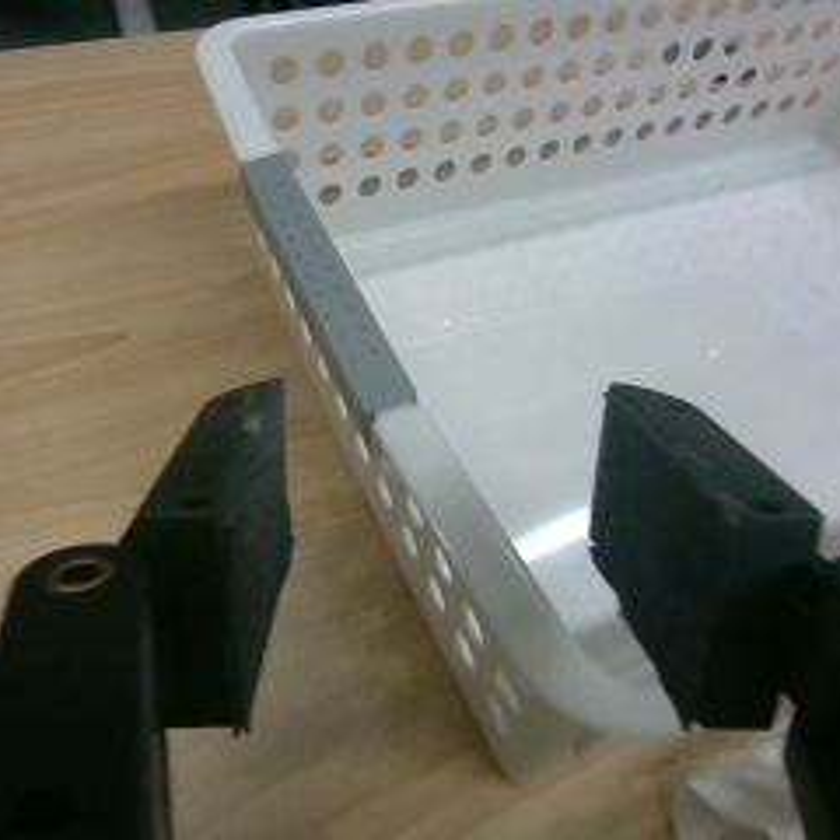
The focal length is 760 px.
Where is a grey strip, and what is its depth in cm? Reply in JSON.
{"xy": [351, 341], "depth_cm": 14.6}
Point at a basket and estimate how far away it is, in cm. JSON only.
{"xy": [712, 201], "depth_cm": 31.3}
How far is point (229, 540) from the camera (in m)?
0.074
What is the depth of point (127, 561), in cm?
7.1
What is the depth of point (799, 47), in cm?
30.0
